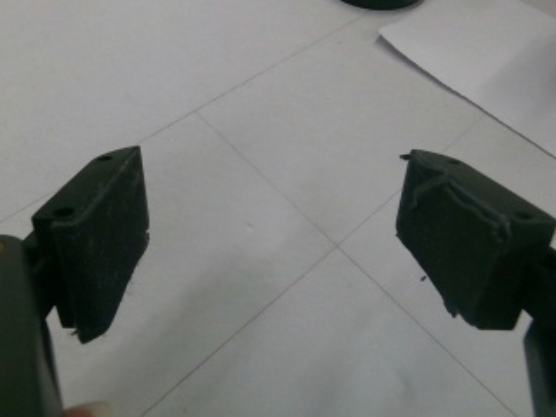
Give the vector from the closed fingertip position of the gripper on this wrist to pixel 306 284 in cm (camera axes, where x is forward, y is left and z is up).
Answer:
(3.1, -1.4, -3.2)

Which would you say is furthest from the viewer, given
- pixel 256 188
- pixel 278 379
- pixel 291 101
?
pixel 291 101

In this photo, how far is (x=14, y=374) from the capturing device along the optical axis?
44 millimetres

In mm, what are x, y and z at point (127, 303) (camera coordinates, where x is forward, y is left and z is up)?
(128, 53, -33)

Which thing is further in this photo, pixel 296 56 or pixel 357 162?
pixel 296 56

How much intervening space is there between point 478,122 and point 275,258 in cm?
12.4

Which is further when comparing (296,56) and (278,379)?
(296,56)

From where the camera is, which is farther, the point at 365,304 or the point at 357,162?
the point at 357,162

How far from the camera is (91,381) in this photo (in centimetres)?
11.4

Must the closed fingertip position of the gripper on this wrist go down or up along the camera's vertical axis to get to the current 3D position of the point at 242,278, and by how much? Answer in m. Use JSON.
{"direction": "down", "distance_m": 0.030}

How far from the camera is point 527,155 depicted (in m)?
0.18

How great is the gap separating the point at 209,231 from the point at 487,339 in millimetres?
106

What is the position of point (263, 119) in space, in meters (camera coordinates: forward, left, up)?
(0.178, 0.007, 0.042)

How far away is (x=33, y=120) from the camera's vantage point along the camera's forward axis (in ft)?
0.54

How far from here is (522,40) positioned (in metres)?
0.23

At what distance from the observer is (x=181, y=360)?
0.12m

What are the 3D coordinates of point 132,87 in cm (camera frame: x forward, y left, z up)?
(18.1, 7.2, 6.0)

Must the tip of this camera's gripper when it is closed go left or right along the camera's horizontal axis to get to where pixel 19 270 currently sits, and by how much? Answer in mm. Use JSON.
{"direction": "left", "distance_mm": 40}

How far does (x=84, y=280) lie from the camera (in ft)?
0.23

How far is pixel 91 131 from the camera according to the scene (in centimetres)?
16.5

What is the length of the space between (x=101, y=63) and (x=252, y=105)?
8.3 cm

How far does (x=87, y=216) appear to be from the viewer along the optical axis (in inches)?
2.71

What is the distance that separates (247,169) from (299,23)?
11.0 centimetres

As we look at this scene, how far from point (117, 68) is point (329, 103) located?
0.359 feet

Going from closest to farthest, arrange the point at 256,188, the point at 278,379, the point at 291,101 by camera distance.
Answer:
the point at 278,379 → the point at 256,188 → the point at 291,101

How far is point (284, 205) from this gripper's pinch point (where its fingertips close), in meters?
0.05

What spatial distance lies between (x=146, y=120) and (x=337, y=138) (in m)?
0.09
